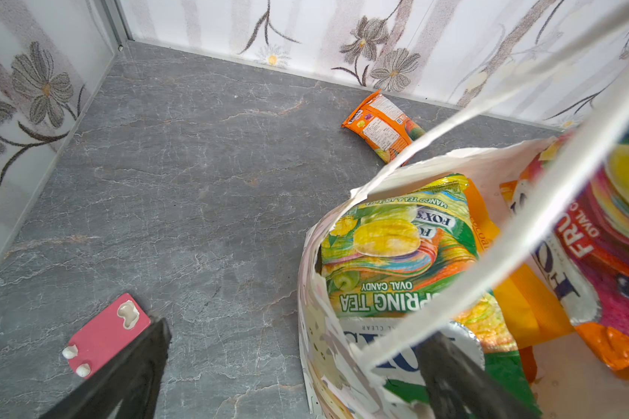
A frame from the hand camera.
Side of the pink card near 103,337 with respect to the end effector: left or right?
Left.

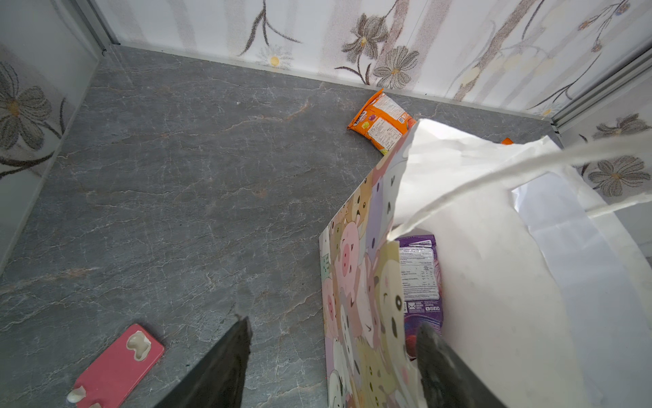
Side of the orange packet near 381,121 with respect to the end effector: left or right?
Right.

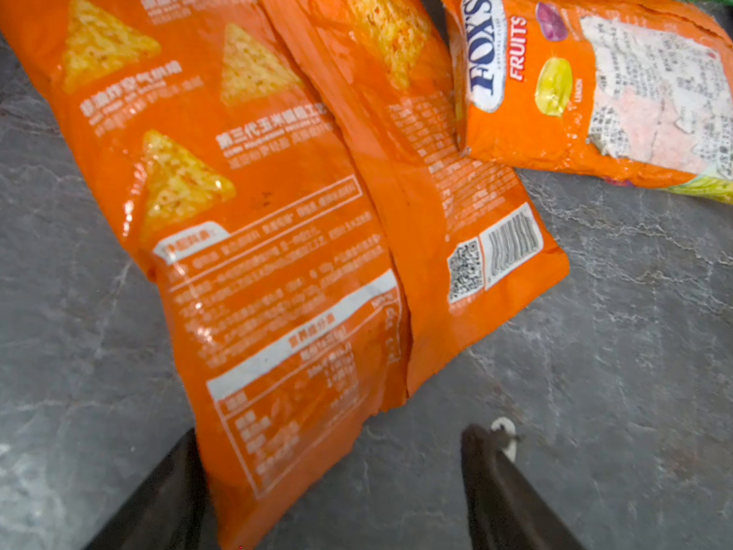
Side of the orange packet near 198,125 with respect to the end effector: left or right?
Left.

